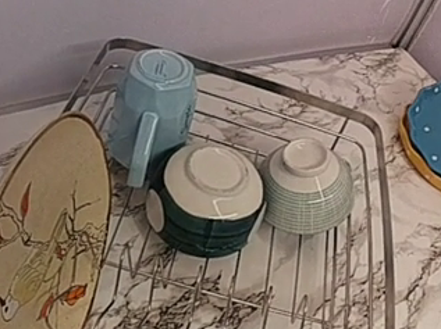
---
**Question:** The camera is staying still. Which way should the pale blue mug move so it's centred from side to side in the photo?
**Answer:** right

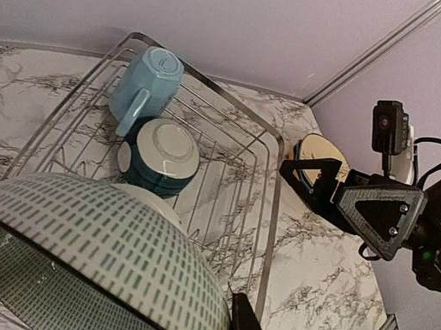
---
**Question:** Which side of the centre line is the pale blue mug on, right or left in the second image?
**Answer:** left

